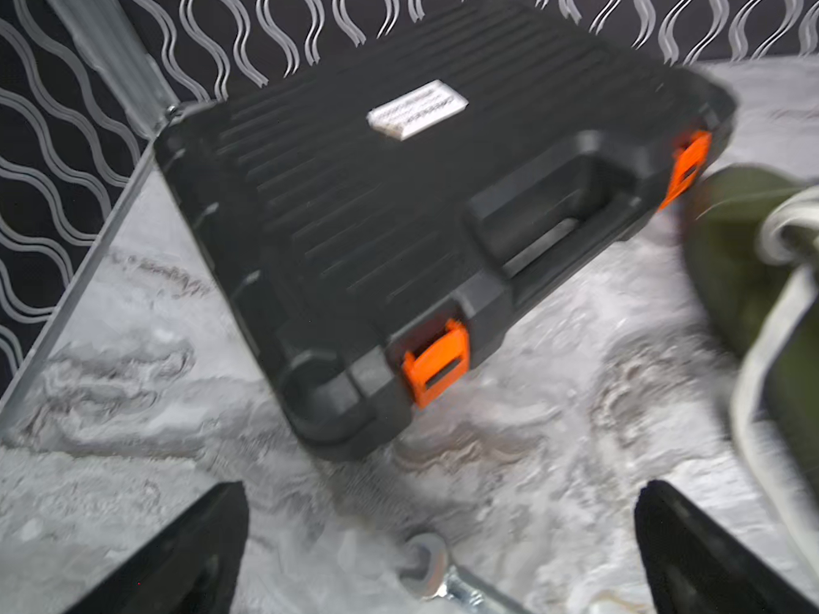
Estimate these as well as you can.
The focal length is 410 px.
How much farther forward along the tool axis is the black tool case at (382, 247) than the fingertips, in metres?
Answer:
The black tool case at (382, 247): 0.147 metres.
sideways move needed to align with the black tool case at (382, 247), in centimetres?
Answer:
That's 3.4 centimetres to the left.
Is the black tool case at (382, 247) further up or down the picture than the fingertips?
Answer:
The black tool case at (382, 247) is further up in the picture.
